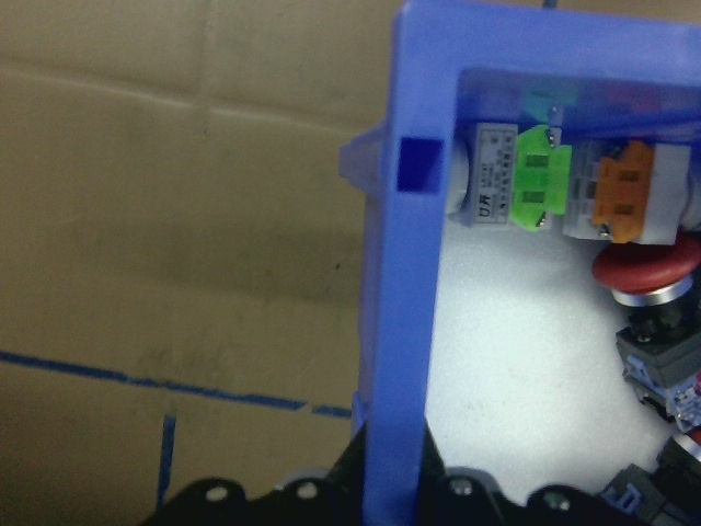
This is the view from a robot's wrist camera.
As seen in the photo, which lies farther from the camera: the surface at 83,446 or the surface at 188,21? The surface at 83,446.
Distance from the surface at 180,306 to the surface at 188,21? 21.5 centimeters.
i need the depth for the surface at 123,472 44.6 centimeters.
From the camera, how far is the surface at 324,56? 36.6 centimeters.
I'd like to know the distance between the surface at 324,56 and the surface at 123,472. 39.0 centimeters.
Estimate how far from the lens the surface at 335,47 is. 36.5 centimeters.
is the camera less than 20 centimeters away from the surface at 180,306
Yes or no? No.
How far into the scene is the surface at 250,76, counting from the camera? 37.0 centimeters.
